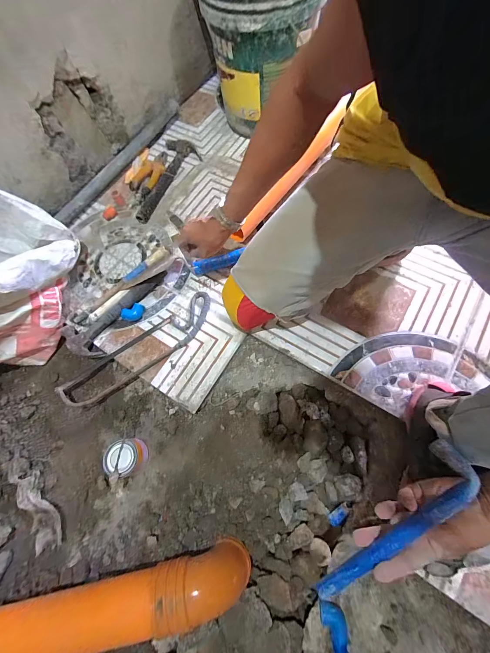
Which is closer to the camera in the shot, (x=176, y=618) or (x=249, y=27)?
(x=176, y=618)

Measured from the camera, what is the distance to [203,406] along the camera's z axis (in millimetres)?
585

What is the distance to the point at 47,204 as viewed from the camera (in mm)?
725

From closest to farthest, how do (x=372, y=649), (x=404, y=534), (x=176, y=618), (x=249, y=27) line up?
(x=404, y=534)
(x=176, y=618)
(x=372, y=649)
(x=249, y=27)

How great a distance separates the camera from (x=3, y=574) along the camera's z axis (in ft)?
1.684

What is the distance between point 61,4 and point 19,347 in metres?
0.716

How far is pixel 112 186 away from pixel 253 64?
1.634 feet

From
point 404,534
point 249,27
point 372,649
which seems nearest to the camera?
point 404,534

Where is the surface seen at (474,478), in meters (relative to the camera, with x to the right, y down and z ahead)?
(0.260, 0.172, 0.305)

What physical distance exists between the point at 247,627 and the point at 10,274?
30.97 inches

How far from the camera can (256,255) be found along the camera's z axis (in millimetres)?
486

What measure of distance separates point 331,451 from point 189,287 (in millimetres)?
488

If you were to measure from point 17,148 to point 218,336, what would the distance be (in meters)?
0.630

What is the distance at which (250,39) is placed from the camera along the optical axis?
23.95 inches

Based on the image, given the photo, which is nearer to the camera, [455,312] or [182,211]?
[455,312]

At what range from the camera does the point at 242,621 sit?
46.6 cm

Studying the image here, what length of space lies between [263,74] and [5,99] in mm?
581

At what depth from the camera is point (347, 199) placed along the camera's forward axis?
0.398m

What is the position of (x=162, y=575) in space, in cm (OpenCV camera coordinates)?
(-13.6, 41.2, 44.7)

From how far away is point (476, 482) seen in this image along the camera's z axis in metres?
0.303

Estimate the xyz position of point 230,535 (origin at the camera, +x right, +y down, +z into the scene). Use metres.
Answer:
(-0.027, 0.402, 0.519)

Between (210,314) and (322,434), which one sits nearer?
(322,434)

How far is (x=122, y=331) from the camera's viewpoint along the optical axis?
0.642 meters
